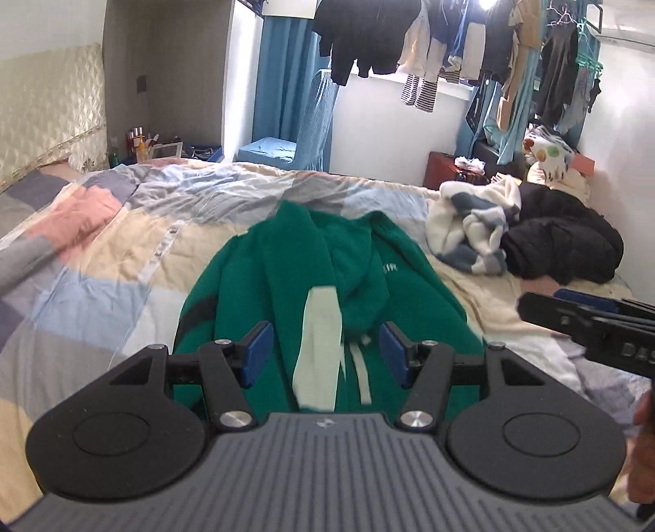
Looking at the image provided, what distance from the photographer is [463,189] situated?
0.824 m

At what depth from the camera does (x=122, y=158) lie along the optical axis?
1.149m

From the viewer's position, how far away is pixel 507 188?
2.900ft

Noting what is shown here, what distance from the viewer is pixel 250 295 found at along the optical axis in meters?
0.449

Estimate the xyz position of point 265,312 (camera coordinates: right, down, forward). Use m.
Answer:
(-0.092, 0.072, 0.431)

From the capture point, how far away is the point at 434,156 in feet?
8.025

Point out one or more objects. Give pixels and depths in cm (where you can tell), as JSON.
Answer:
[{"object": "black jacket", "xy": [565, 242], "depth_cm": 66.6}, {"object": "blue chair", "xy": [287, 143], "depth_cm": 197.6}, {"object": "patchwork quilt", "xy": [102, 254], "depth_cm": 53.4}, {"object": "red box", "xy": [442, 176]}, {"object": "green hoodie", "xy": [287, 278], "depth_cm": 47.3}]

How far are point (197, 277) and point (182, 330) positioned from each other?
22.0 centimetres

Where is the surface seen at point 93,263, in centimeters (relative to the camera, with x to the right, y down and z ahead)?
(-49.4, 0.3, 50.5)

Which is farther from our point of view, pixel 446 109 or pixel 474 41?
pixel 446 109

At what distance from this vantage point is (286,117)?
2.191 m

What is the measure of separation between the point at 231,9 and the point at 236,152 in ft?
2.981

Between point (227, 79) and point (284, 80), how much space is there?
0.869m

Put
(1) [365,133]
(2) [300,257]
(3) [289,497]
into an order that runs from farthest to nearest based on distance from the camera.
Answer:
(1) [365,133] → (2) [300,257] → (3) [289,497]

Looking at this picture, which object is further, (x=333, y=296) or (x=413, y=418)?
(x=333, y=296)

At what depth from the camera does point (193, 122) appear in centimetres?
139.8

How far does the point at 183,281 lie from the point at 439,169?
90.97 inches

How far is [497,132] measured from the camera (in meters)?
1.578
